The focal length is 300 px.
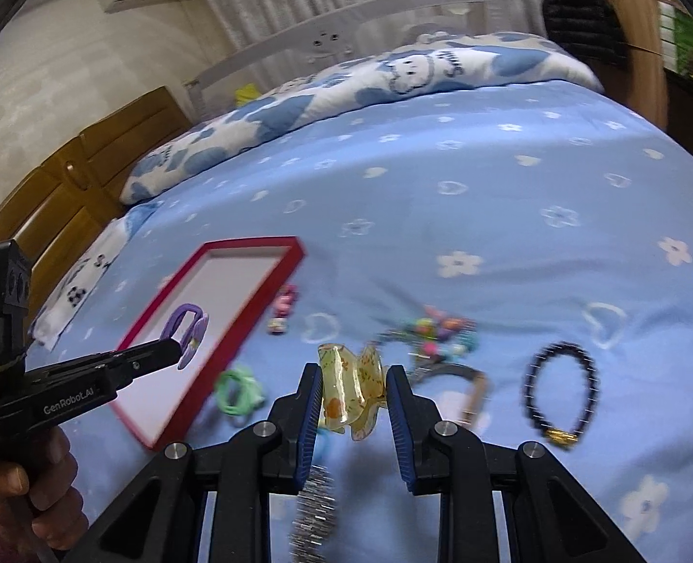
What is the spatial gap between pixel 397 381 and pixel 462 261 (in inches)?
7.70

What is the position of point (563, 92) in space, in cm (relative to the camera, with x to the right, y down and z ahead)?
(59.5, -53.6, 53.5)

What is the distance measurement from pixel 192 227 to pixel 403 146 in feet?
1.598

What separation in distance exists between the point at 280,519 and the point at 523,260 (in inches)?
11.25

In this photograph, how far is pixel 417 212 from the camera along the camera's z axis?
1.135 feet

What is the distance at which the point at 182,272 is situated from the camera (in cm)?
42.5

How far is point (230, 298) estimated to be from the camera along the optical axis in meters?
0.357

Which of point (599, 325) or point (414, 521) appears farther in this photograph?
point (599, 325)

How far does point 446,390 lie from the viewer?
0.183 m

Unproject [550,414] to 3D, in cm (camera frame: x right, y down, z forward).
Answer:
(12.6, 8.0, 13.9)

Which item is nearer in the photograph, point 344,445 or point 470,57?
point 344,445

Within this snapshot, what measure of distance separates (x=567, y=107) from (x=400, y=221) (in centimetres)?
56.4

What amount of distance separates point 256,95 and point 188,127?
1.666 ft

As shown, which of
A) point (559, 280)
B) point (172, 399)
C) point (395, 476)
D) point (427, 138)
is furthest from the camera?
point (427, 138)

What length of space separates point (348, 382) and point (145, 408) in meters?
0.295

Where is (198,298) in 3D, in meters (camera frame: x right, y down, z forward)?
(-0.210, 0.022, 0.388)

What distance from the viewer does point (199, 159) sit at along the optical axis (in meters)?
1.013

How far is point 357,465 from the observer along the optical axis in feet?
0.535

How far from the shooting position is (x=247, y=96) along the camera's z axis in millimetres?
1451

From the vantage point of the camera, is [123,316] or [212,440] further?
[123,316]

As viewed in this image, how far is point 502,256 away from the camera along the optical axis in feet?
0.829

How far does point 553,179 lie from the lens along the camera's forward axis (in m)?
0.305

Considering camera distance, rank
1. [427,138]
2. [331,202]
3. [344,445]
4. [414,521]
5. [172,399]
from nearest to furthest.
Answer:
1. [414,521]
2. [344,445]
3. [172,399]
4. [331,202]
5. [427,138]
